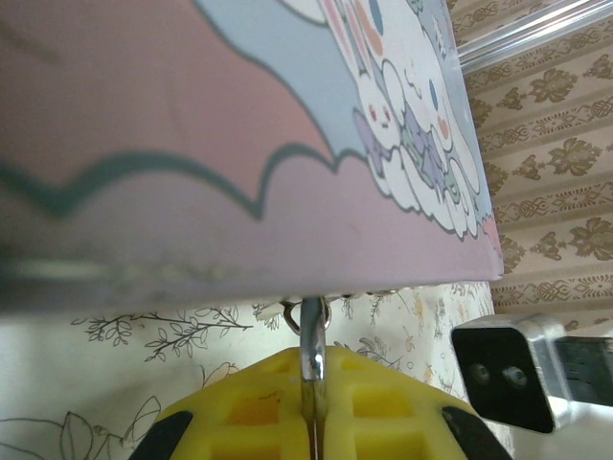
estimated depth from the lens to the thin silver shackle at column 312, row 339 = 71 mm
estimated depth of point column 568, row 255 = 581 mm
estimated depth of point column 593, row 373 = 135 mm
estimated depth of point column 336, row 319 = 176 mm
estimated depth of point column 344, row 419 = 61 mm
